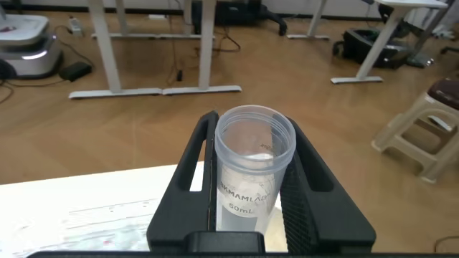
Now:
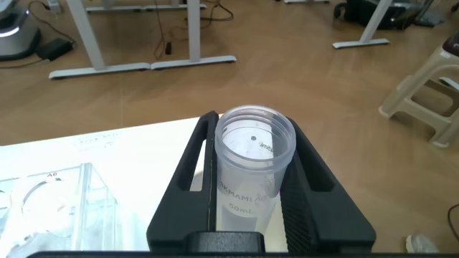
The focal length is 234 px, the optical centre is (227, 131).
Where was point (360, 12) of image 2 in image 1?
[356, 51]
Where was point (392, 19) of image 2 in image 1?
[386, 59]
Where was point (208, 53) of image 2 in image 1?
[215, 82]
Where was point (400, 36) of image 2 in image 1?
[393, 74]
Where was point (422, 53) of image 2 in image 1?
[413, 92]
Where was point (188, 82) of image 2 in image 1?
[197, 108]
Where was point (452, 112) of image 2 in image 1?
[438, 150]
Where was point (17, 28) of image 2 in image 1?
[45, 51]
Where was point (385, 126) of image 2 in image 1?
[377, 160]
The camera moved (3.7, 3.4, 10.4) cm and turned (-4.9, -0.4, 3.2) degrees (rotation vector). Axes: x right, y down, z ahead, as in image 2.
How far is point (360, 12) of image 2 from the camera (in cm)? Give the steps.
Match in image 1: (356, 51)
Lens distortion: small
With the camera's turn undone = (356, 51) rotated by (4.9, 0.4, -3.2) degrees = (357, 20)
Disparity in y = 20 - 12 = 8 px, too small to triangulate
Depth ≈ 217.2 cm
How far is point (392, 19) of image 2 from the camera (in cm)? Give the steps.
Match in image 1: (386, 59)
Lens distortion: small
With the camera's turn undone = (386, 59) rotated by (4.9, 0.4, -3.2) degrees = (389, 27)
Disparity in y = 27 - 19 = 8 px, too small to triangulate
Depth ≈ 217.3 cm
